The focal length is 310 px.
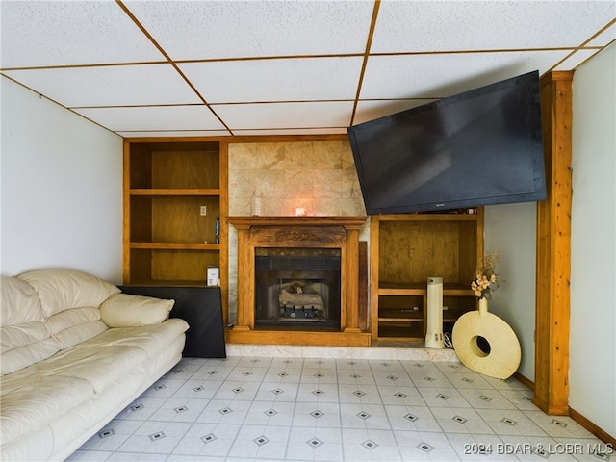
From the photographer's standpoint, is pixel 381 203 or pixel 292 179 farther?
pixel 292 179

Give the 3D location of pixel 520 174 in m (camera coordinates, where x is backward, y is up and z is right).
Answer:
(-2.02, 0.37, 1.39)

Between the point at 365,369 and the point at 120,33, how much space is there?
10.3ft

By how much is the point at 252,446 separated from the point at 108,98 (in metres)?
2.79

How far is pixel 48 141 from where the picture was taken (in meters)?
2.59

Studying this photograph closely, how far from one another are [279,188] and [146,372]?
221 centimetres

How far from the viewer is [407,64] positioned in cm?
202

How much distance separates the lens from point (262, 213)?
11.6 ft

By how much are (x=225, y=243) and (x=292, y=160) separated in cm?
123

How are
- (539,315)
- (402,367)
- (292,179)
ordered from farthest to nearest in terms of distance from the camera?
(292,179), (402,367), (539,315)

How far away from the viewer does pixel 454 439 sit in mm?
1944

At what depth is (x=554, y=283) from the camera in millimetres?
2180

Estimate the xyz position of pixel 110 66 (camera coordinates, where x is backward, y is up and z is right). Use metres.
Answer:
(-2.03, 1.08, -1.30)

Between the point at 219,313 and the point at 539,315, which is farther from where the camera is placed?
the point at 219,313

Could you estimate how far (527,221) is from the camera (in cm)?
261

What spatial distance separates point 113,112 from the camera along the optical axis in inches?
111

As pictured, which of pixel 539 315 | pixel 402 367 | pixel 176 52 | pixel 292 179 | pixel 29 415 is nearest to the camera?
pixel 29 415

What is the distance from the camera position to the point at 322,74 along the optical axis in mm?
2129

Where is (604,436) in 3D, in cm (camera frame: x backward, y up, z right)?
(-189, -125, 181)

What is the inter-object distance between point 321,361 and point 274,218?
5.07 feet

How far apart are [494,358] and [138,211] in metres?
4.14

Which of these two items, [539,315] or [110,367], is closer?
[110,367]

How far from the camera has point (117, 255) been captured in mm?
3531
